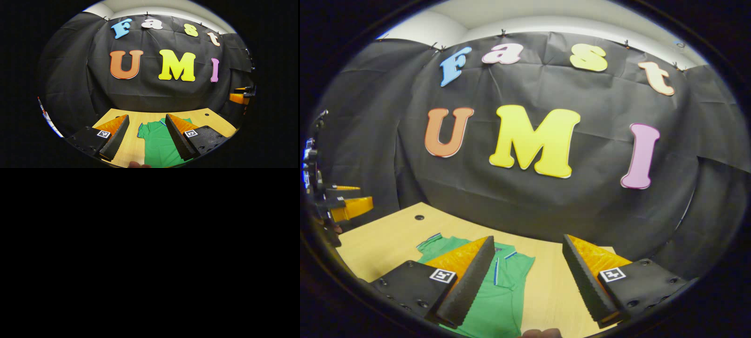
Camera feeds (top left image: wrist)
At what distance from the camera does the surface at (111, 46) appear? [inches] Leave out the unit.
22.7

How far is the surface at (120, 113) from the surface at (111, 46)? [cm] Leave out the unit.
72.3

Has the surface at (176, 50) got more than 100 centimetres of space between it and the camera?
no

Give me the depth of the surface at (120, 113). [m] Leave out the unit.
0.579

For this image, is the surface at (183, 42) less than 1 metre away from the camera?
yes

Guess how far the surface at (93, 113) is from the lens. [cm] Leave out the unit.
58.7

